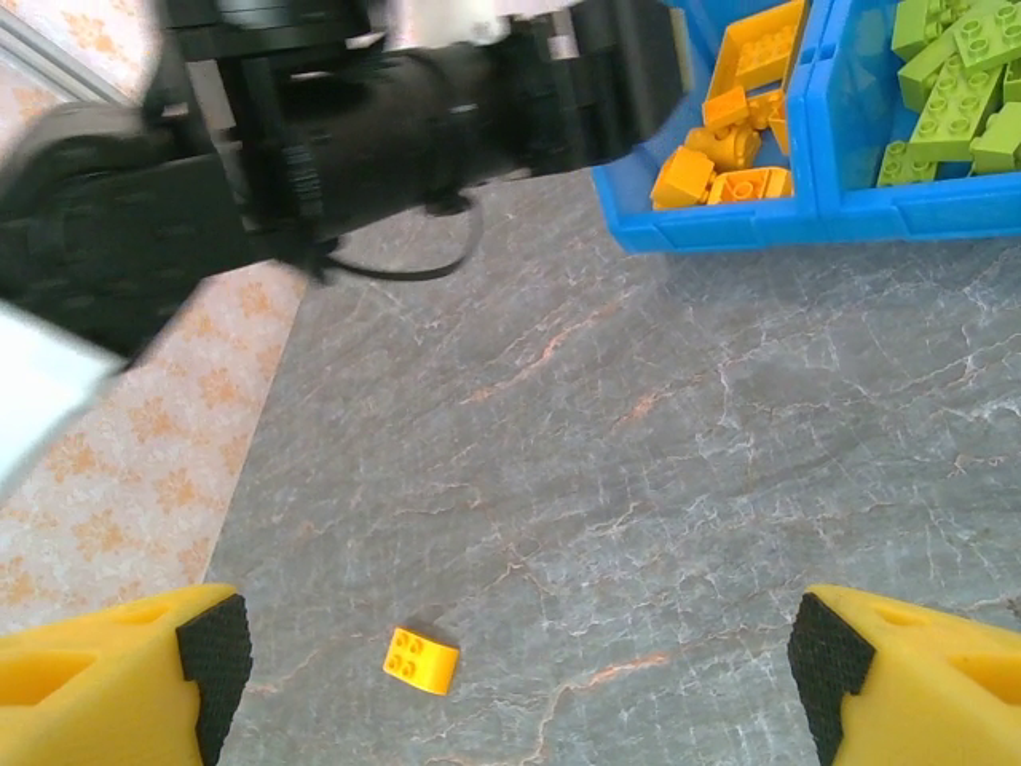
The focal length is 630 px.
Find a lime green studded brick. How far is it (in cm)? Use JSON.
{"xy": [919, 72], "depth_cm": 39.1}
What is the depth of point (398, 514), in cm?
55.9
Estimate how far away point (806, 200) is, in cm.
37.0
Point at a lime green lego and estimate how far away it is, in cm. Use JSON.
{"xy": [962, 99], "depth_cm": 36.0}
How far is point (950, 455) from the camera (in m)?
0.323
